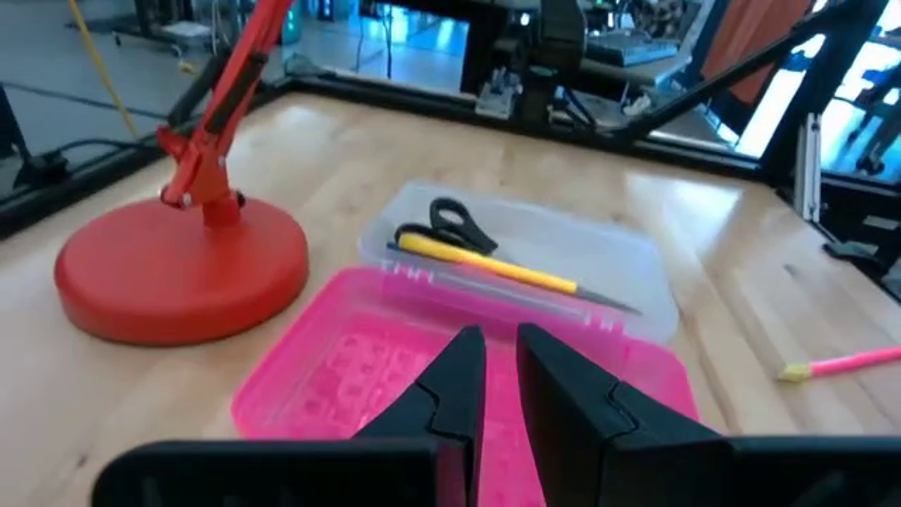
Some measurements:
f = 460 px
Input: What is the depth value of the yellow pencil at (484,264) in centimeters?
Output: The camera sees the yellow pencil at (484,264) at a depth of 33.4 centimeters.
